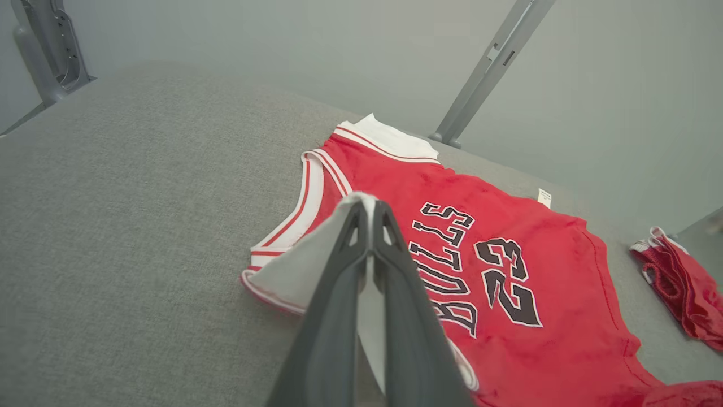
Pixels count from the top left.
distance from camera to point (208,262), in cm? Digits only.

21.6

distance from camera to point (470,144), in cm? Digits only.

82.3

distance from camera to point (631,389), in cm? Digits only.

25.0

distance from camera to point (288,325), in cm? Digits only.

20.7

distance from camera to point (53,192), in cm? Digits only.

21.4

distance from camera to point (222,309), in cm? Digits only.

19.9

